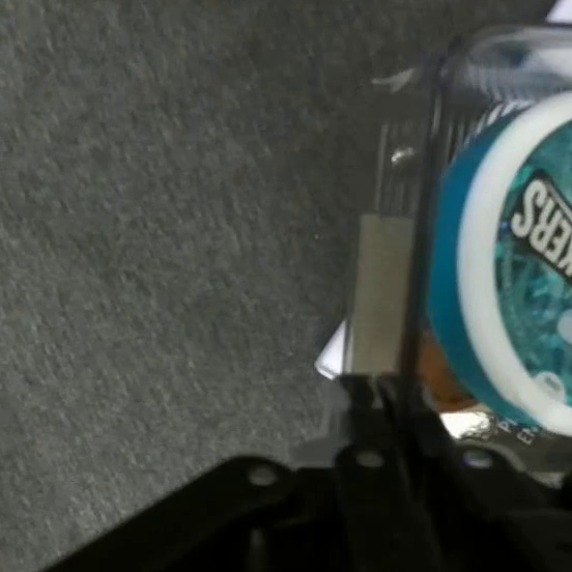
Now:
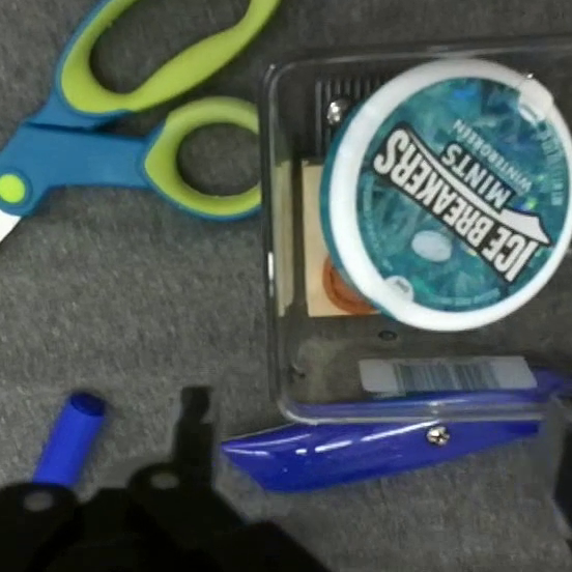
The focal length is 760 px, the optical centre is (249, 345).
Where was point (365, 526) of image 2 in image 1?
out of view
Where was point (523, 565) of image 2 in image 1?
out of view
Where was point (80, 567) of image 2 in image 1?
on the gripper
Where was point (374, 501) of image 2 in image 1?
out of view
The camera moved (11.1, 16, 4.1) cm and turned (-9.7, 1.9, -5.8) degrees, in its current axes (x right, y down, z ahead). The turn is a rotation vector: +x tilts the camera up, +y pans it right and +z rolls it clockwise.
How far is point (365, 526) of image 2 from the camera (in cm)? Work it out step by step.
In image 1: out of view, so can't triangulate
Depth by eye ≈ 33.2 cm
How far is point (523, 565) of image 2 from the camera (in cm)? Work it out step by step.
In image 1: out of view, so can't triangulate
Depth by eye ≈ 33.6 cm
